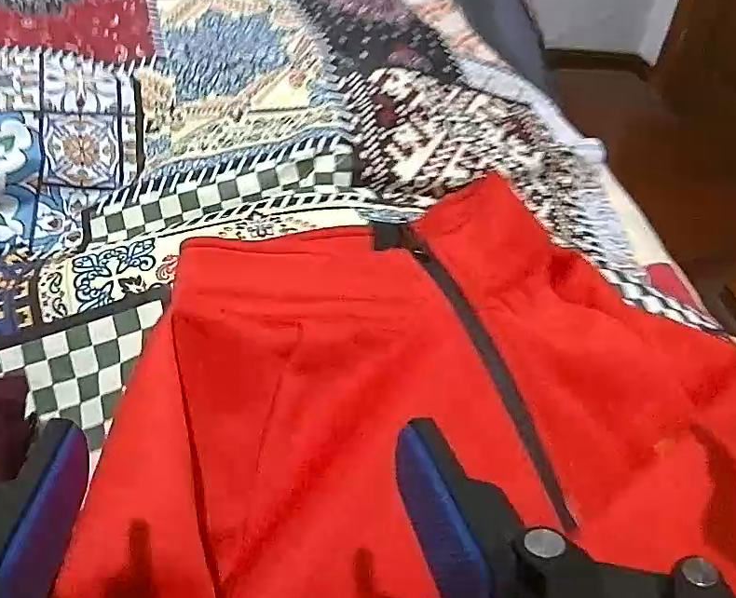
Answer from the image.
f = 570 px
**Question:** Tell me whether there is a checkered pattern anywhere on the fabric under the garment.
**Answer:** Yes, parts of the fabric have a checkered pattern.

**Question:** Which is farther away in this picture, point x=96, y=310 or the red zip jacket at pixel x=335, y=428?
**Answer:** Point x=96, y=310.

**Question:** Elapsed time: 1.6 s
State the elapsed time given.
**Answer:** 1.6 s

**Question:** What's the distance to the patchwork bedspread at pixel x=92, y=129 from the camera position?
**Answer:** Around 40.4 cm.

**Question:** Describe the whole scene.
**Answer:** A red garment with a dark zipper is spread out on a patchwork-patterned cover. Two dark gripper jaws with blue pads reach in from the bottom of the view. A reddish-brown floor and part of a pale wall show at the upper right.

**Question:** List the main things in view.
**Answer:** Red zip garment, patchwork cover, gripper jaws, floor, wall

